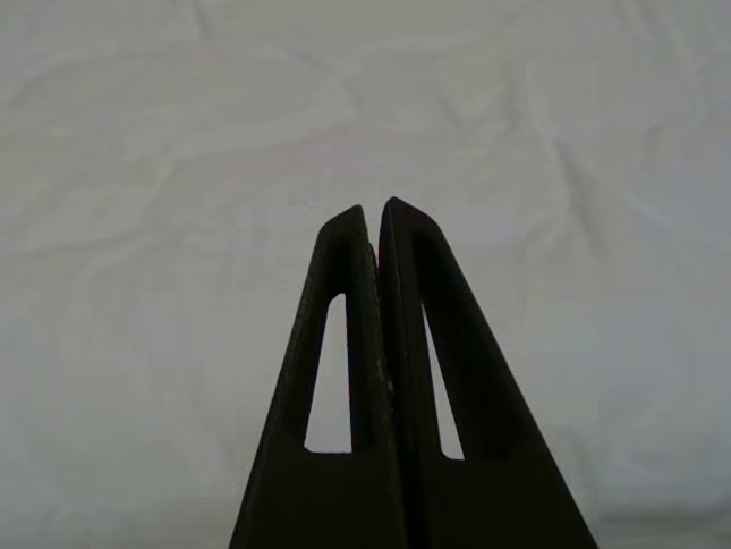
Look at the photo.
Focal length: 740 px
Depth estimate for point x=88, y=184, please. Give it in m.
0.538
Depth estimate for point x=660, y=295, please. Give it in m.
0.470
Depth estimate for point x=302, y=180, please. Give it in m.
0.547
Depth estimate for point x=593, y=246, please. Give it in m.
0.500
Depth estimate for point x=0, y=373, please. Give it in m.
0.414
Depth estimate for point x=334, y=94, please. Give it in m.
0.636
